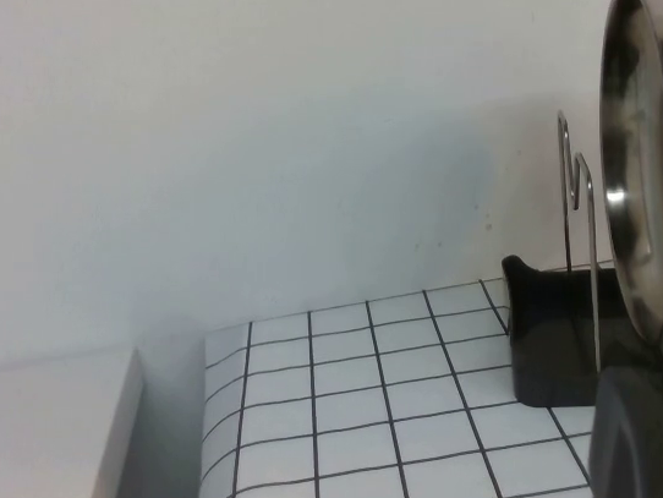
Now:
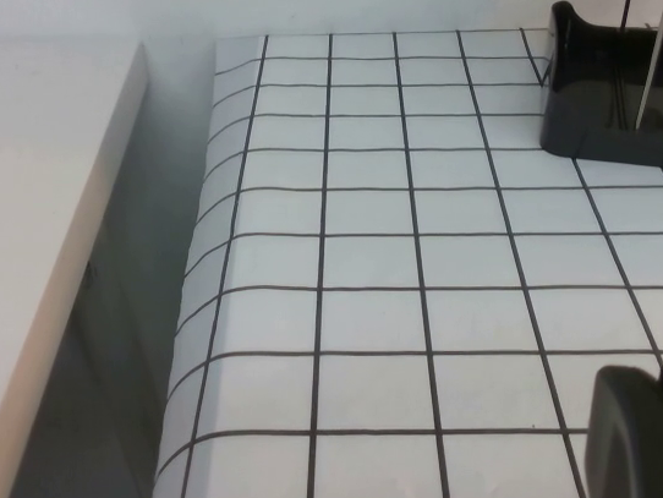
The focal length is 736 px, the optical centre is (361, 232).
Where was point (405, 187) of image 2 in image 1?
[394, 463]
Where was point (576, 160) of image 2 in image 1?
[552, 409]
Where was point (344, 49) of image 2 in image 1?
[322, 325]
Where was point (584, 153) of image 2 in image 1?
[557, 401]
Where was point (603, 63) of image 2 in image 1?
[560, 303]
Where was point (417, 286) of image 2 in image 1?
out of view
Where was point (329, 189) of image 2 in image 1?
[321, 476]
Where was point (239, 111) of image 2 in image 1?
[230, 405]
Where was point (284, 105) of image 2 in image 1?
[271, 392]
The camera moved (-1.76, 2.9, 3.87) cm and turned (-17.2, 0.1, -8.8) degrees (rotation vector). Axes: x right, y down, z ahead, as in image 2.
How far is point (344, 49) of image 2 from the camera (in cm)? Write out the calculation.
Same point in image 1: (322, 325)
Lens distortion: small
Without the rotation = (322, 325) rotated by (17.2, -0.1, 8.8) degrees = (324, 96)
Shift in y = 96 − 49 = 47 px
Pixels from centre = 96 − 232 = -136 px
Depth = (focal length × move down − pixels from centre × move ahead) ÷ shift = (736 × 2.9 − (-136) × 3.87) ÷ 47 = (2134.4 − (-526.32)) ÷ 47 = 2660.72 ÷ 47 = 56.6 cm
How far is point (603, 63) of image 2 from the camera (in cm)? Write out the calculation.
Same point in image 1: (560, 303)
Lens distortion: small
Without the rotation = (560, 303) rotated by (17.2, -0.1, 8.8) degrees = (564, 111)
Shift in y = 111 − 63 = 48 px
Pixels from centre = 111 − 232 = -121 px
Depth = (focal length × move down − pixels from centre × move ahead) ÷ shift = (736 × 2.9 − (-121) × 3.87) ÷ 48 = (2134.4 − (-468.27)) ÷ 48 = 2602.67 ÷ 48 = 54.2 cm
